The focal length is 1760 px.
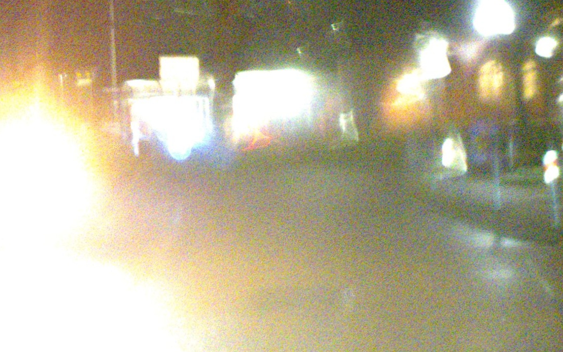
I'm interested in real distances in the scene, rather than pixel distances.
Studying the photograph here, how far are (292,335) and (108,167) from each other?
3543 cm

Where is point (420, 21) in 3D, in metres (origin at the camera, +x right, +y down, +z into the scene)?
(2.98, -3.27, 37.73)

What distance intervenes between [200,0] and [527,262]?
1199 inches

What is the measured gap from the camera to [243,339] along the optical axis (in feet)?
37.0

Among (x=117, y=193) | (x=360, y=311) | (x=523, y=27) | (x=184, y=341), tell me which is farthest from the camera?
(x=117, y=193)

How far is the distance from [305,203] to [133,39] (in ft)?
20.7

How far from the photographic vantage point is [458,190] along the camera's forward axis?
30200 mm

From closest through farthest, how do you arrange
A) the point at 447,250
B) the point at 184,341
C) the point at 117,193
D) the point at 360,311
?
the point at 184,341 → the point at 360,311 → the point at 447,250 → the point at 117,193

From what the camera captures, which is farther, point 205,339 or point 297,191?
point 297,191

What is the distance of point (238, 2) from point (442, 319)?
35056mm

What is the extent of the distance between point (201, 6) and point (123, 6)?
2.07 m

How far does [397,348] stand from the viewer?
1078 cm

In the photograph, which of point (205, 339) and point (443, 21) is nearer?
point (205, 339)

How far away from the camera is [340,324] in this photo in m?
11.8

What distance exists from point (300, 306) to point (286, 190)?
3348 cm

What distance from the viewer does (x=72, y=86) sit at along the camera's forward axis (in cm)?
4634

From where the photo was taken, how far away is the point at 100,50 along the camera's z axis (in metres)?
46.4

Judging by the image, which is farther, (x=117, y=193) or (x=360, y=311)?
(x=117, y=193)

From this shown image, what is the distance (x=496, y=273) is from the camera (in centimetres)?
1512

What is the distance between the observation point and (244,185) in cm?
4681

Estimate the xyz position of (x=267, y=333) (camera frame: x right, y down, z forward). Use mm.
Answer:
(-92, 1015, 11411)

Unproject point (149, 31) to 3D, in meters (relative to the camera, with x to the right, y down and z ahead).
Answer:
(-3.50, -3.82, 46.52)

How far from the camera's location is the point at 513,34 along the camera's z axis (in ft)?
123
